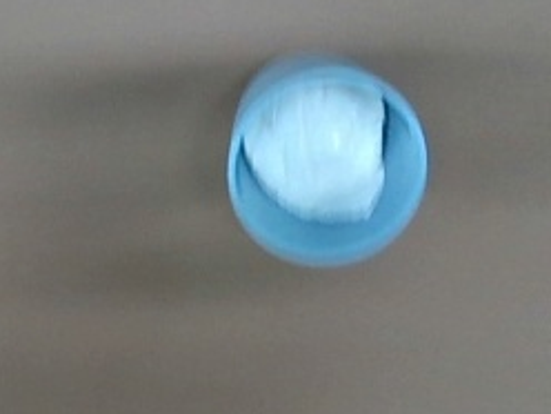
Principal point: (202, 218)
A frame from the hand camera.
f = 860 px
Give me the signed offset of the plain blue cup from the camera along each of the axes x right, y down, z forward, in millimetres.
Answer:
(44, 10, 381)
